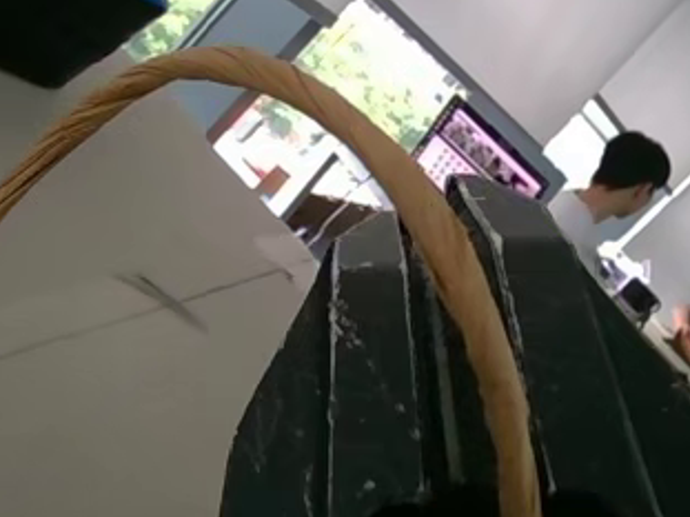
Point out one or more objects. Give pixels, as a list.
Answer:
- twisted string handle (21, 183)

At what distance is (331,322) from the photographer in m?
0.069

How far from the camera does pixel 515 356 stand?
0.208 ft

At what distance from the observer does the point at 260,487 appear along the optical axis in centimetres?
6.2

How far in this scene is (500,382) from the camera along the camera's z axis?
0.061 m

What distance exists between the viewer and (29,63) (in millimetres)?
544

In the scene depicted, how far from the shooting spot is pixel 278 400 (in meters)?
0.066

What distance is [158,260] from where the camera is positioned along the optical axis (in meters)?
0.522
